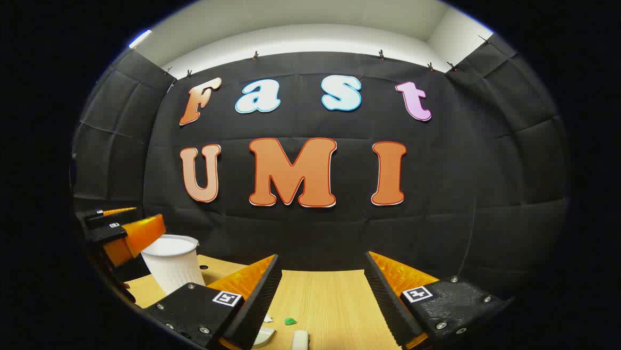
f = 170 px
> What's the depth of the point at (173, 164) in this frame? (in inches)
28.4 in.
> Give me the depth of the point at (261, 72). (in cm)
76.2 cm.
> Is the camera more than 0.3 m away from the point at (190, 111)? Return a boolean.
True
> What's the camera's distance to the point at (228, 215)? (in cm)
72.5 cm.
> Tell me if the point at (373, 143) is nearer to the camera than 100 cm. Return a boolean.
True
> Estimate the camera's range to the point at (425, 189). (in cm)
69.1 cm.
